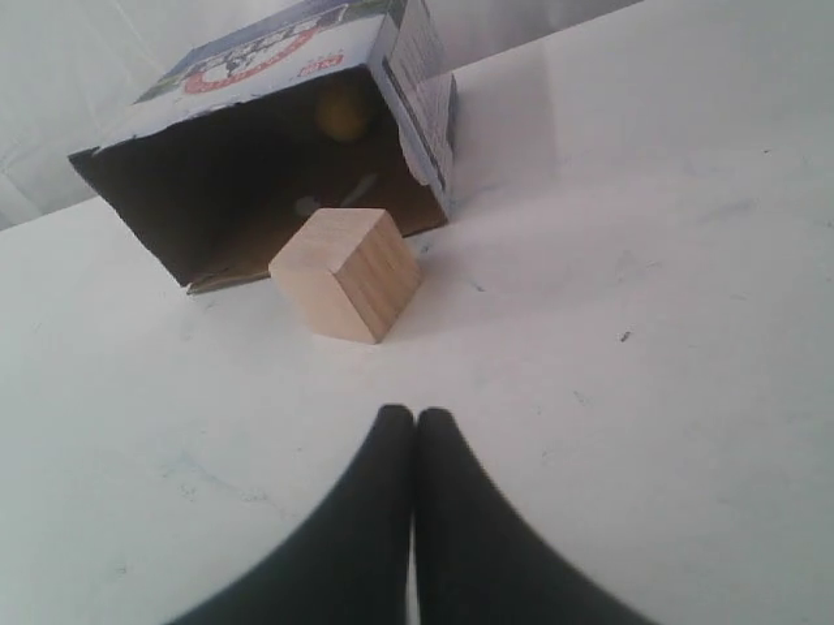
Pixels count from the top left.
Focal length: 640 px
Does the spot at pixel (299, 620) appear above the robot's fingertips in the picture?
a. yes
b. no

b. no

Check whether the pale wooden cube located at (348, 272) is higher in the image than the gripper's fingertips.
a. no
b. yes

b. yes

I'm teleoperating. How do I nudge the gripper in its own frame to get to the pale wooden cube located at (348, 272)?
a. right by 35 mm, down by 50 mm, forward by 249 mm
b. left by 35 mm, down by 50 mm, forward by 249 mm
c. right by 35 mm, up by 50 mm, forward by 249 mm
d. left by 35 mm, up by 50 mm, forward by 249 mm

b. left by 35 mm, down by 50 mm, forward by 249 mm

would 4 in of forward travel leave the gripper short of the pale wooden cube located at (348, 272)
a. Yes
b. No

a. Yes

